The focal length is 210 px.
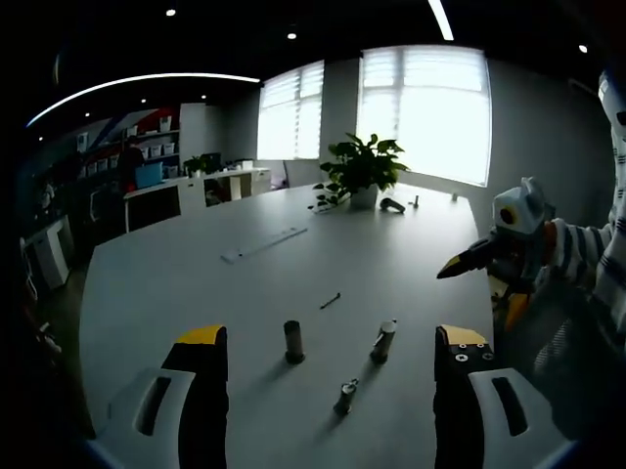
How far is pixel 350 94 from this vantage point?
7.825 ft

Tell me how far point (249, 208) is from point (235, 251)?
0.442 meters

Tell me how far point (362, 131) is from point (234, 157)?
342.1cm

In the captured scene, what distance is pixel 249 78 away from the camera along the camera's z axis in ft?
9.756

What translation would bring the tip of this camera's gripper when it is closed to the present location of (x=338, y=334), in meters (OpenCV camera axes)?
(0.013, 0.085, 0.173)

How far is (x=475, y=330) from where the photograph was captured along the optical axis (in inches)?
10.69

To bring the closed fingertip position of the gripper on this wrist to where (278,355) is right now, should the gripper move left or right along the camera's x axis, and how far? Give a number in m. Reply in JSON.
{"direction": "left", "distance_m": 0.071}

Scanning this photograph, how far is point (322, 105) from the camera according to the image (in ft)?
8.876

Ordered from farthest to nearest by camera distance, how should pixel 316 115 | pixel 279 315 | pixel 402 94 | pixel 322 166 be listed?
pixel 316 115 → pixel 402 94 → pixel 322 166 → pixel 279 315

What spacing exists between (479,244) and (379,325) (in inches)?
8.15

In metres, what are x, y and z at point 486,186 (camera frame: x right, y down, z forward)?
(1.772, -0.588, 1.766)

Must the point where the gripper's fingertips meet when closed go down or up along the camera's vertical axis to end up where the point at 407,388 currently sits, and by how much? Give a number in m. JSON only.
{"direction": "down", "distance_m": 0.130}

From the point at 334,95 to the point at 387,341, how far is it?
3.219 meters

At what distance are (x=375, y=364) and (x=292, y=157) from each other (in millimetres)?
3646

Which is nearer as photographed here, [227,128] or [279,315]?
[279,315]

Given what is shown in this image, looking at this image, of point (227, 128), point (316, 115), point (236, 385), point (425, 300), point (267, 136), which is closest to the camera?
point (236, 385)

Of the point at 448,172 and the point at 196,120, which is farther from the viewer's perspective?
the point at 196,120

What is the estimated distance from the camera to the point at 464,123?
1.718 metres

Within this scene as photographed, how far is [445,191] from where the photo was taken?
2106 mm

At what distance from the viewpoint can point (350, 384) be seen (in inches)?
6.14

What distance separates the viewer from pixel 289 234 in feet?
2.097

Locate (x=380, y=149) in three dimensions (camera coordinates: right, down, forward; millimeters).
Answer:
(241, -414, 874)

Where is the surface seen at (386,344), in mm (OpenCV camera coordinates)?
(72, 129, 224)

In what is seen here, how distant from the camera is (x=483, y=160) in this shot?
1725 millimetres

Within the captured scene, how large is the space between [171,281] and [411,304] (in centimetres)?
50.6

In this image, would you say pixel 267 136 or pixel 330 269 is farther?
pixel 267 136

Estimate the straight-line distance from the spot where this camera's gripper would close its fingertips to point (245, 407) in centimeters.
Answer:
17.4
